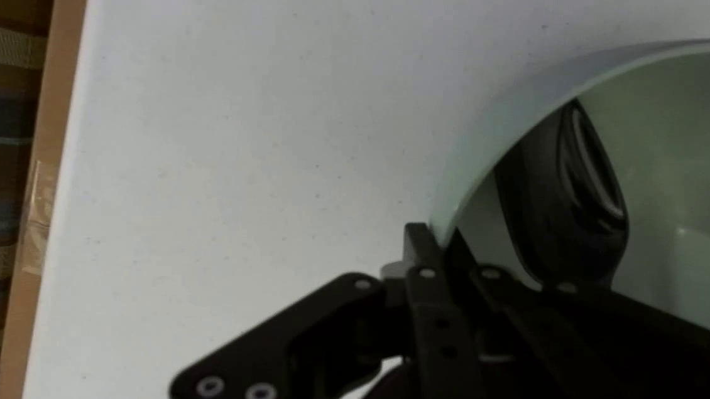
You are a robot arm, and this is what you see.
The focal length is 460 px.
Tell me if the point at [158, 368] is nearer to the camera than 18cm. nope
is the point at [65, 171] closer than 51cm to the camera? yep
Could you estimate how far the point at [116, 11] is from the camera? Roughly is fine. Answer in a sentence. That's 18cm.
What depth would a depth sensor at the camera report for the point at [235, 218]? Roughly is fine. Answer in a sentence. The depth is 22cm.
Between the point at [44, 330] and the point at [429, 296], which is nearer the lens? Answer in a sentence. The point at [429, 296] is closer to the camera.
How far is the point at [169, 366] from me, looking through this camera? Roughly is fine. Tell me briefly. Looks like 26cm.
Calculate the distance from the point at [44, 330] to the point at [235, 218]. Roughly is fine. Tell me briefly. About 12cm, straight-line.
